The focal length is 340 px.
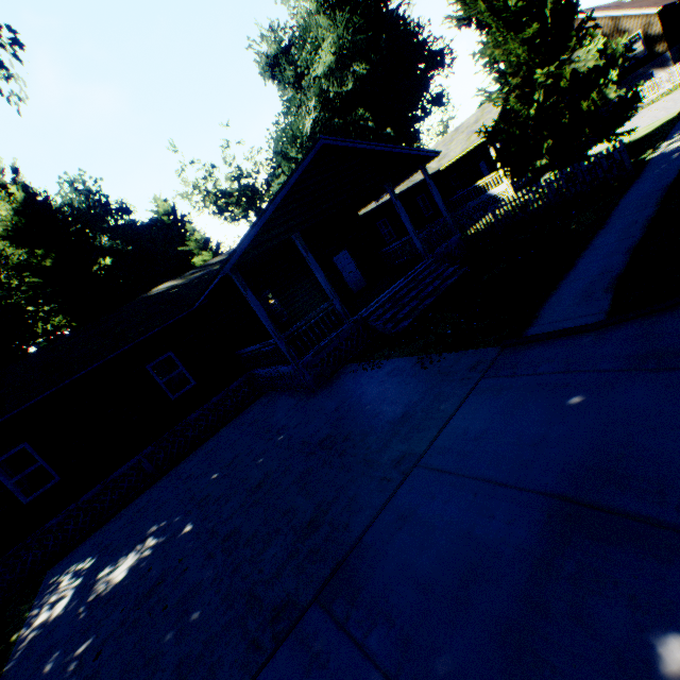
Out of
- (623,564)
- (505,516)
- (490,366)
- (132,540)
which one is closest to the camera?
(623,564)

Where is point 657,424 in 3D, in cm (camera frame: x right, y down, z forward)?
(325, 86, 348)

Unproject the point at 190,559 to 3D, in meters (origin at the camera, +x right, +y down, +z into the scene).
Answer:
(-2.76, 4.06, 6.30)

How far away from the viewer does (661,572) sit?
2484 mm

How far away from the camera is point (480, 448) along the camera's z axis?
15.0ft

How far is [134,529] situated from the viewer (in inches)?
361

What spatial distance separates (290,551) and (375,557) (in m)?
1.56

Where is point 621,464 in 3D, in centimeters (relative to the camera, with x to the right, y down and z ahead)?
(274, 122, 332)

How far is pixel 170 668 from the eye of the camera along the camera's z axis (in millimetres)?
4316

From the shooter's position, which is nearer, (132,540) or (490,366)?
(490,366)

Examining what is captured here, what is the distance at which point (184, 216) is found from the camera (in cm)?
5431

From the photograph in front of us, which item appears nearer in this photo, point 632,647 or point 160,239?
point 632,647

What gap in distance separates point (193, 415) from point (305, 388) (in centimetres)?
515

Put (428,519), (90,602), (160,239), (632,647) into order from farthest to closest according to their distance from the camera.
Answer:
1. (160,239)
2. (90,602)
3. (428,519)
4. (632,647)

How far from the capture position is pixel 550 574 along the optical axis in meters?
2.83

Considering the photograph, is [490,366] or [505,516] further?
[490,366]

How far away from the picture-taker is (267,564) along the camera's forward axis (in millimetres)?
5000

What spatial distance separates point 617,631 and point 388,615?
73.6 inches

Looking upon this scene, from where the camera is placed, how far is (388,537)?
164 inches

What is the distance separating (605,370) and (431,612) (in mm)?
3683

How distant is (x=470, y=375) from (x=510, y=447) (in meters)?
2.27

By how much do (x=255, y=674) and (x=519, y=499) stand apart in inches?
131

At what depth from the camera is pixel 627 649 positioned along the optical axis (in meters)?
2.24
